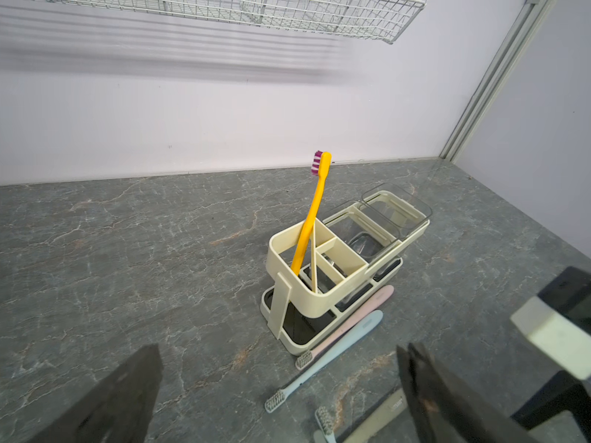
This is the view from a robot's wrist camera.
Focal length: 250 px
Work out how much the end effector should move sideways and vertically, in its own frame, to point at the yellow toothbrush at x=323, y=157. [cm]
Move the gripper 4.7cm right and 2.6cm up.
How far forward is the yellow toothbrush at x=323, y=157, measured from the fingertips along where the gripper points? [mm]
Roughly 185mm ahead of the tips.
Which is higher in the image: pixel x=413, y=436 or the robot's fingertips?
In the image, the robot's fingertips appear higher than pixel x=413, y=436.
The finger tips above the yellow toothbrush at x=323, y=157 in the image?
No.
